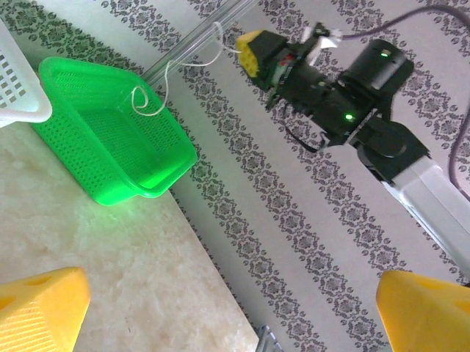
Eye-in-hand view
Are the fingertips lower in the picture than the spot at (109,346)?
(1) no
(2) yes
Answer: 1
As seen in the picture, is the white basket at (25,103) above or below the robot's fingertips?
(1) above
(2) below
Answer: 1
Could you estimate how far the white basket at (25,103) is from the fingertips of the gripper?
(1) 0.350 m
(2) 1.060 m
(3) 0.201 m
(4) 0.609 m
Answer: 1
